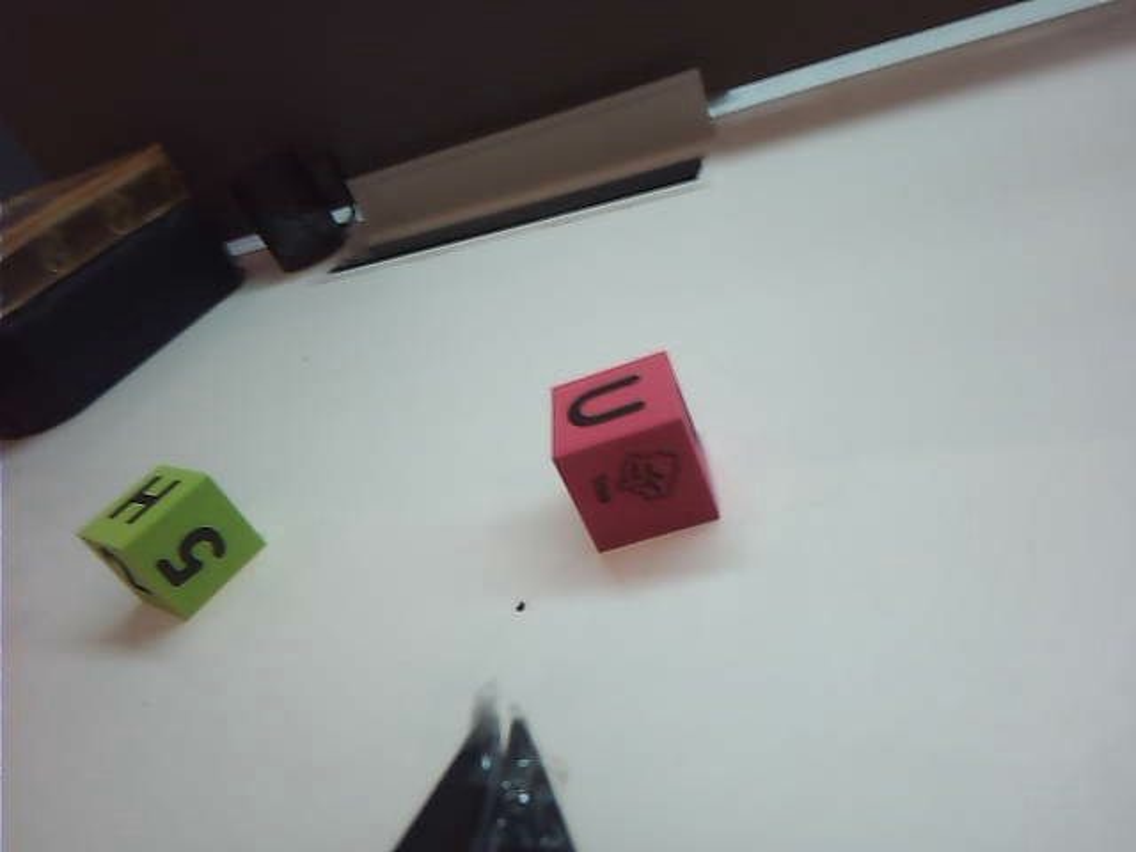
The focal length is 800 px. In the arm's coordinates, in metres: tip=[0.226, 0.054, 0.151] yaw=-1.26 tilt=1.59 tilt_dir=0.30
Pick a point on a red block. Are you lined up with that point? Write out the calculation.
Red block: at (629, 457)
Going straight down, the gripper lands: below the picture
Gap right in the picture: about -0.006 m
Gap up in the picture: about 0.185 m
Picture right, in the arm's axes = (cos(yaw), sin(yaw)) = (cos(-1.26), sin(-1.26)) = (0.306, -0.952)
Picture up, in the arm's axes = (-sin(yaw), cos(yaw)) = (0.952, 0.306)
Move = gap right * picture right + gap up * picture up = -0.006 * (0.306, -0.952) + 0.185 * (0.952, 0.306) = (0.174, 0.062) m
Target = tip + move = (0.226, 0.054) + (0.174, 0.062) = (0.400, 0.116) m
Distance to move = sqrt(0.174^2 + 0.062^2) = 0.185 m
Lined up (within 0.02 m)? 0.185 >= 0.02, so no
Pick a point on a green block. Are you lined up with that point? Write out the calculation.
Green block: at (171, 536)
Going straight down, the gripper lands: below the picture
Gap right in the picture: about -0.231 m
Gap up in the picture: about 0.235 m
Picture right, in the arm's axes = (cos(yaw), sin(yaw)) = (cos(-1.26), sin(-1.26)) = (0.306, -0.952)
Picture up, in the arm's axes = (-sin(yaw), cos(yaw)) = (0.952, 0.306)
Move = gap right * picture right + gap up * picture up = -0.231 * (0.306, -0.952) + 0.235 * (0.952, 0.306) = (0.153, 0.292) m
Target = tip + move = (0.226, 0.054) + (0.153, 0.292) = (0.379, 0.346) m
Distance to move = sqrt(0.153^2 + 0.292^2) = 0.330 m
Lined up (within 0.02 m)? 0.330 >= 0.02, so no
